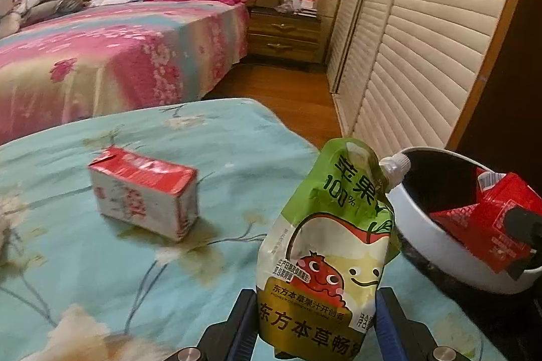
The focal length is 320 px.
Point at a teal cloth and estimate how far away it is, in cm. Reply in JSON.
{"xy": [62, 275], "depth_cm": 17.0}
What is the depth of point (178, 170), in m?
0.20
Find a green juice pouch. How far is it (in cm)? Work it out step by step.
Location: (333, 255)
Opposite edges: (269, 231), (382, 272)
Apparent span = √((382 − 269)² + (272 − 231)²) = 120 px
Real span ≈ 4.5 cm
Distance from the camera = focal length × real span ÷ apparent span = 320 × 4.5 ÷ 120 = 12.0 cm
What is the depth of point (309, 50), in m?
1.91
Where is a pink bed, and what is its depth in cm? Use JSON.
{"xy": [62, 70], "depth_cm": 43.2}
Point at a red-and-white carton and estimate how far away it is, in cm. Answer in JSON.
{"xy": [145, 193], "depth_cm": 18.7}
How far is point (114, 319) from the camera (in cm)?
16.3
